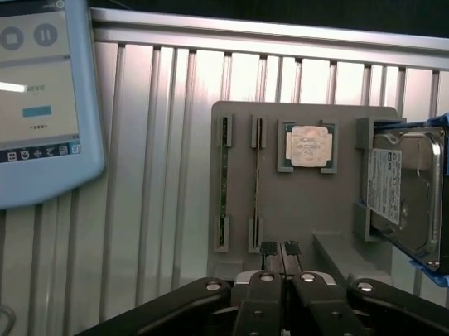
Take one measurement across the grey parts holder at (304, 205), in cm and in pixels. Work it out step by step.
Physical span ≈ 16.6 cm
Edges: (210, 190), (360, 194)
Span in pixels = √((360 - 210)² + (194 - 190)²) = 150 px
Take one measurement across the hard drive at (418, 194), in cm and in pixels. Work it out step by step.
Physical span ≈ 10.3 cm
Edges: (412, 258), (426, 123)
Span in pixels = √((426 - 412)² + (258 - 123)²) = 136 px
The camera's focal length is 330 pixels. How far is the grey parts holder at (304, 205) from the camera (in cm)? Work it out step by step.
Depth = focal length × physical span / span in pixels = 330 × 16.6 / 150 = 36.5 cm
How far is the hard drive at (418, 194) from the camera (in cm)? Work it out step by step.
Depth = focal length × physical span / span in pixels = 330 × 10.3 / 136 = 25.0 cm
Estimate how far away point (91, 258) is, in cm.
36.3
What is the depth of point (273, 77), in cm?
36.8
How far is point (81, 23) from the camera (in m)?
0.331
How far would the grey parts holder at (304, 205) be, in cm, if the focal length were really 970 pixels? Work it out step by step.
Depth = focal length × physical span / span in pixels = 970 × 16.6 / 150 = 107.3 cm
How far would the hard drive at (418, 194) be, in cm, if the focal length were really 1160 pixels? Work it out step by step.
Depth = focal length × physical span / span in pixels = 1160 × 10.3 / 136 = 87.9 cm
